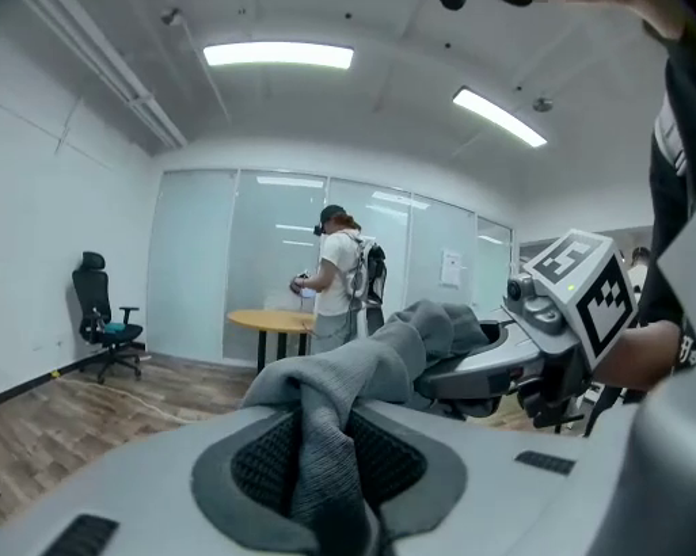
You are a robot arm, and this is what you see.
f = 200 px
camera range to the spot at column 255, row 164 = 2.14 m
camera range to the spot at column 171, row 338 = 1.85 m
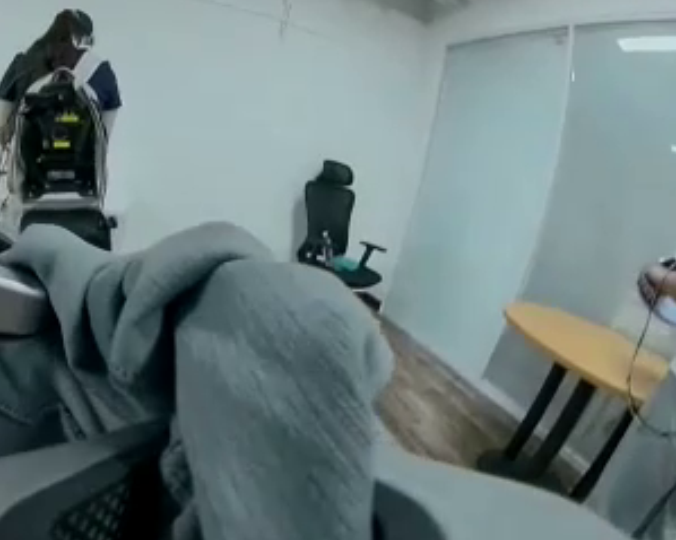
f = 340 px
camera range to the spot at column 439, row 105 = 2.69 m
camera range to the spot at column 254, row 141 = 2.25 m
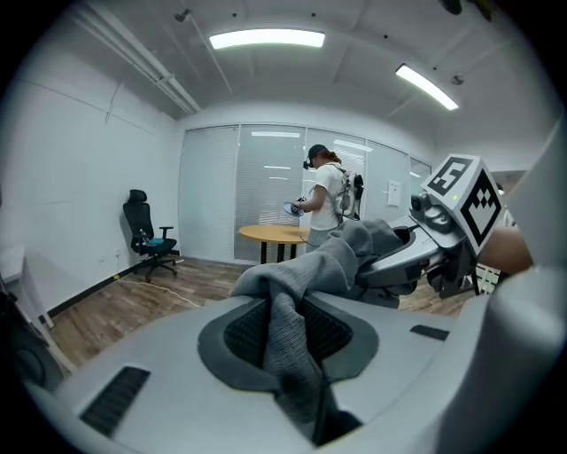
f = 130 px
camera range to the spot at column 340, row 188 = 0.95 m
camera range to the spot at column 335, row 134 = 1.84 m
